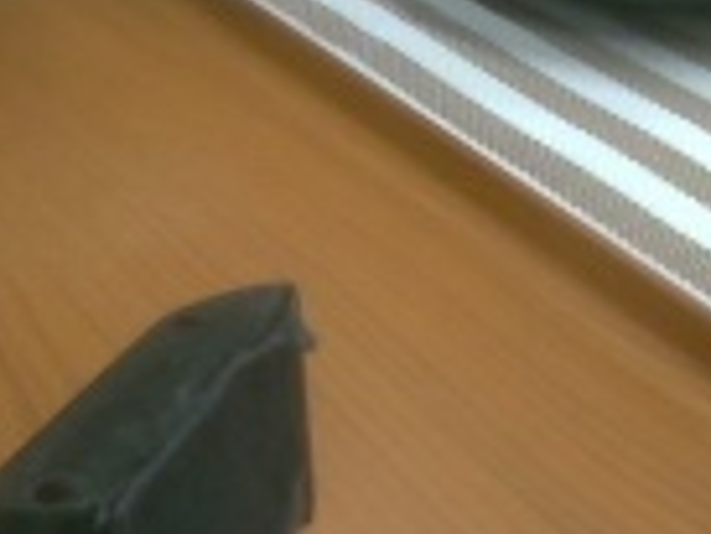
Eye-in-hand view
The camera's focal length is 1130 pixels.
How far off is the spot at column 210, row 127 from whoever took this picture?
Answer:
around 29.1 cm
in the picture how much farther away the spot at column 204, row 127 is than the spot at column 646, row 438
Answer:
around 9.2 cm
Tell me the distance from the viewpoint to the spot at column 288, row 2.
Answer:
around 34.4 cm
